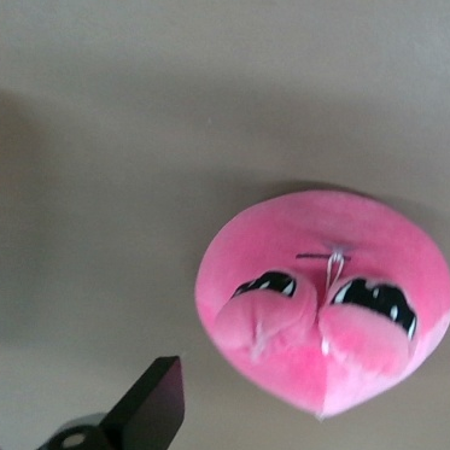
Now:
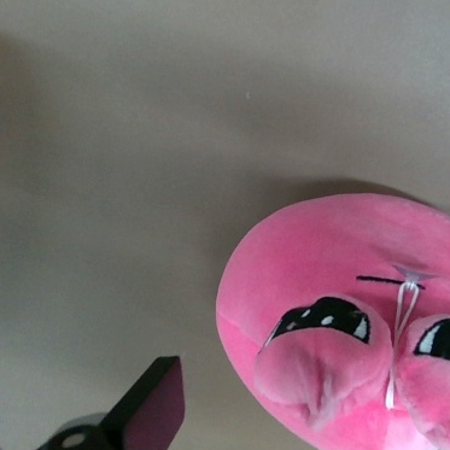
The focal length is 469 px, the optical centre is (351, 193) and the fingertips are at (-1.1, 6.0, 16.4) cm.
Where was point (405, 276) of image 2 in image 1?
[333, 251]
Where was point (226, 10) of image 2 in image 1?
[184, 53]
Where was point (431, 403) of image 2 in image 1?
[342, 336]
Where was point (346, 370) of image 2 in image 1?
[273, 316]
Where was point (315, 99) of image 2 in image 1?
[265, 116]
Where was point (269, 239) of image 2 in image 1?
[231, 234]
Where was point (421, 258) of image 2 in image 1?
[349, 237]
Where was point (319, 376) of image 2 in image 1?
[253, 321]
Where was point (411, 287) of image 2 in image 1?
[338, 259]
